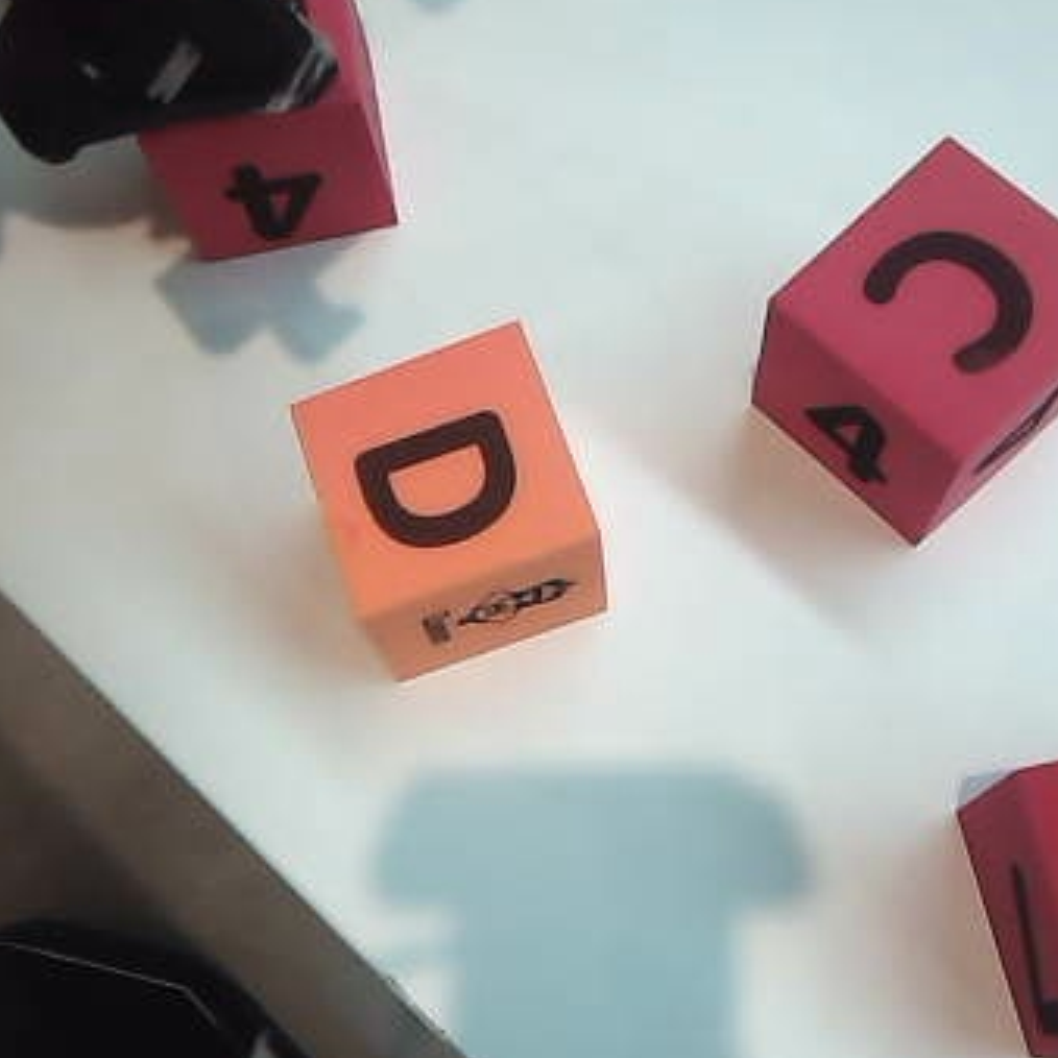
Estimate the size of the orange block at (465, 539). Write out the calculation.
Real size ≈ 6.4 cm
Endpoints: (404, 364), (501, 642)
Size in pixels = √((501 - 404)² + (642 - 364)²) = 294 px
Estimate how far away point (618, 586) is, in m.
0.324
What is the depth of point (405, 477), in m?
0.284
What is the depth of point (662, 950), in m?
0.300
